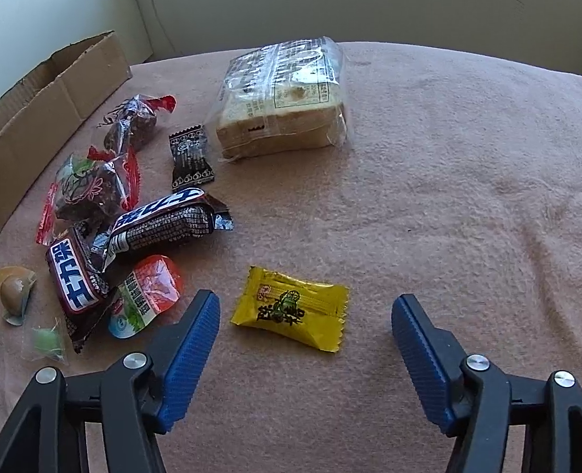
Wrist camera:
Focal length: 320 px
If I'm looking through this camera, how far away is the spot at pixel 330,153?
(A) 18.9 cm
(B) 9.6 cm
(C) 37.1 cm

A

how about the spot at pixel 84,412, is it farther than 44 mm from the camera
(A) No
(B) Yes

B

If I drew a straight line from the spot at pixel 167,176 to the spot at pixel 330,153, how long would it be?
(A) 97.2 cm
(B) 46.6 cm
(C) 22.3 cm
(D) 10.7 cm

D

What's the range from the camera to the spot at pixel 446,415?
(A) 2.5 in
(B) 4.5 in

A

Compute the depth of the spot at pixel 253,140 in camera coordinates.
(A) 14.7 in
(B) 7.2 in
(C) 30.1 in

B

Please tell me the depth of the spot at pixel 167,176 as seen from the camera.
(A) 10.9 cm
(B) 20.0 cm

B

